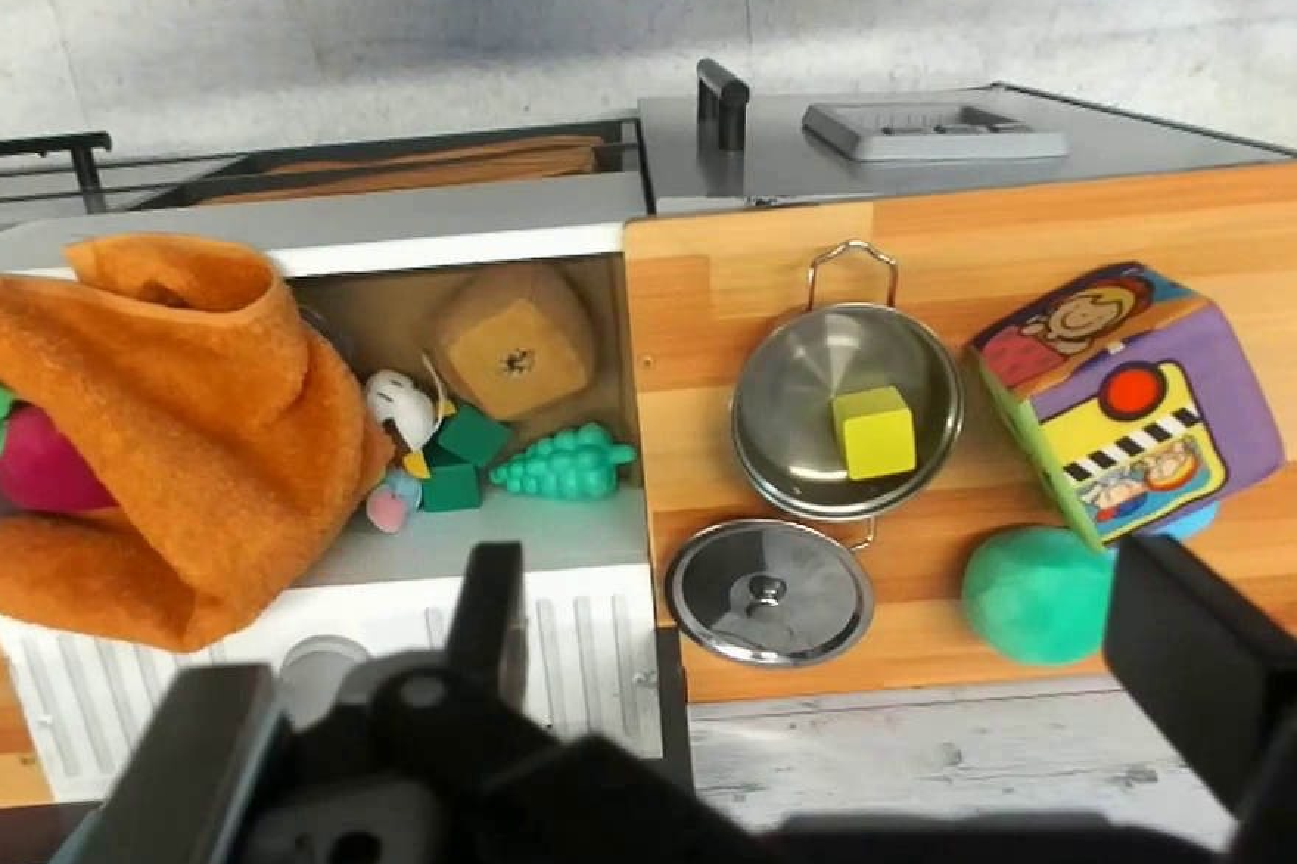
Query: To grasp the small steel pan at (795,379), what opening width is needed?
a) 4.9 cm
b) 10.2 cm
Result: b
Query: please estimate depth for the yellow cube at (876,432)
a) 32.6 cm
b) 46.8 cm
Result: b
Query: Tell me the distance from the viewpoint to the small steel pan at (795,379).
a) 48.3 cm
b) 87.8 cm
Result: a
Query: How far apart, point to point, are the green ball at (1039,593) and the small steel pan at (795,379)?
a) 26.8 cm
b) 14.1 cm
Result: b
